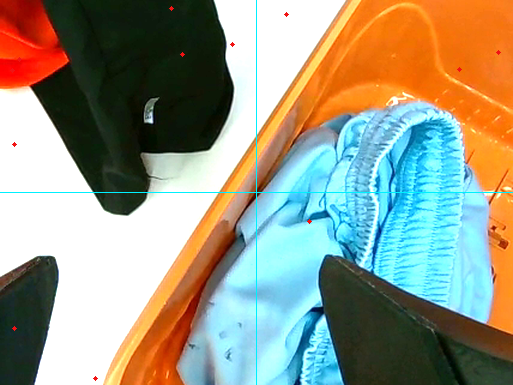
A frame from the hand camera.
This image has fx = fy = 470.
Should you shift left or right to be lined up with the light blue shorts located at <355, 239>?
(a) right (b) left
(a) right
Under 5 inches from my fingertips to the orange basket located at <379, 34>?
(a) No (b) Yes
(a) No
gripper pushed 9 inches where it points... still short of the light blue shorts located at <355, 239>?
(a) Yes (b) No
(b) No
